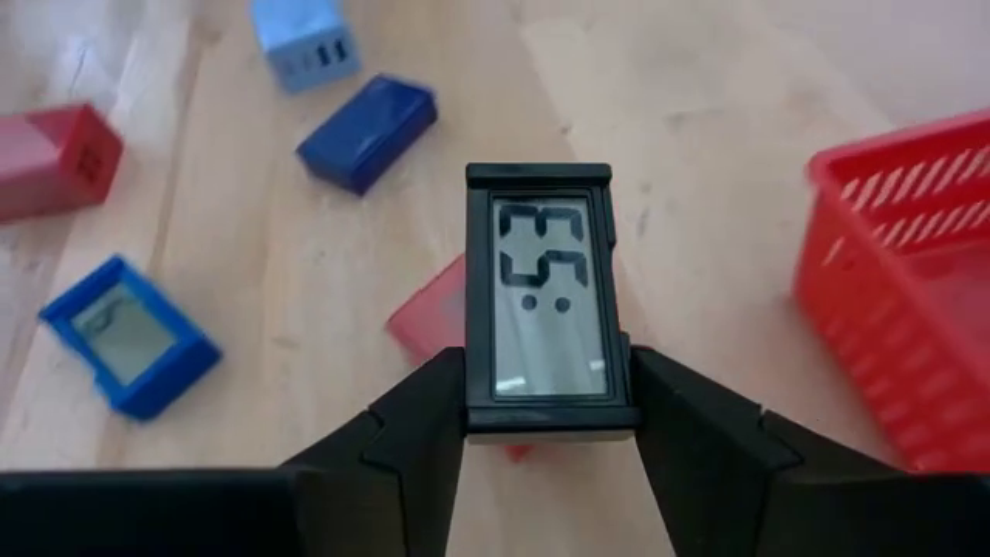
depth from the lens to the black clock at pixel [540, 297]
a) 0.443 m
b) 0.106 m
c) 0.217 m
b
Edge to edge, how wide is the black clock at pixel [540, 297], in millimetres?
31 mm.
